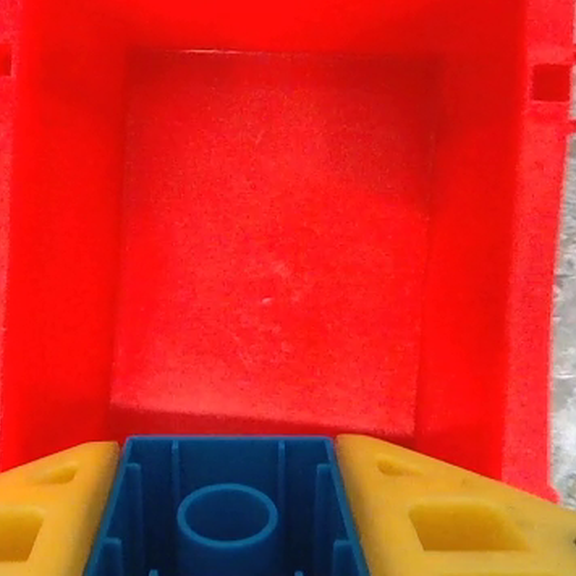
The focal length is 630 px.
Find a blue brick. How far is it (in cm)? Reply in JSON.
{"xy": [227, 508], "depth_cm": 8.9}
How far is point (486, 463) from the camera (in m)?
0.134
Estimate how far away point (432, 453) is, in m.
0.176
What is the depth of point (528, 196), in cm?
12.3
